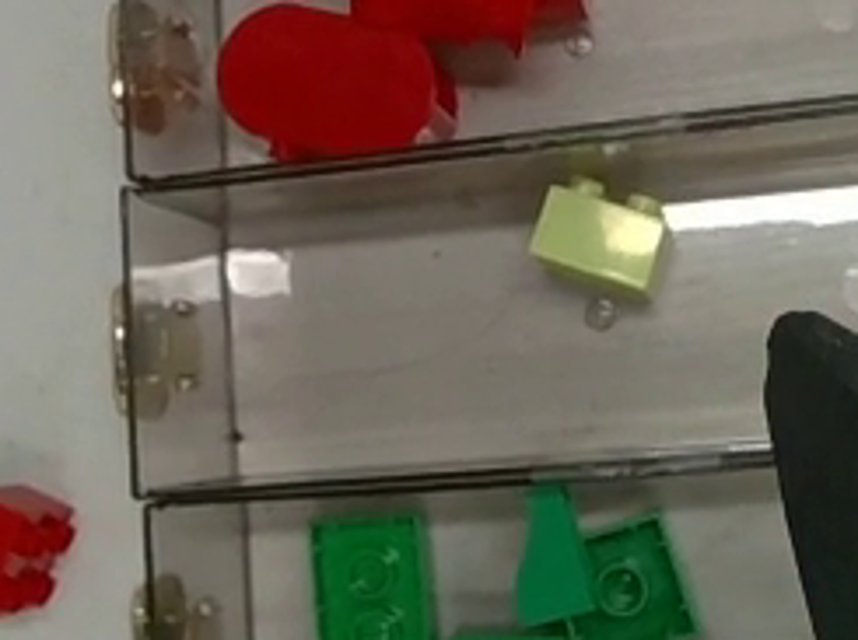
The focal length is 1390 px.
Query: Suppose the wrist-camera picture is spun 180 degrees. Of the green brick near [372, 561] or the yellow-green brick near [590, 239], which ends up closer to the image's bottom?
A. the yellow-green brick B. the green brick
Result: A. the yellow-green brick
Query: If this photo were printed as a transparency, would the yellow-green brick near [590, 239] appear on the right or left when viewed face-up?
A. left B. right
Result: B. right
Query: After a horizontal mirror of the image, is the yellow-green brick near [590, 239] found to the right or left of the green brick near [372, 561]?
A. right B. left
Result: B. left
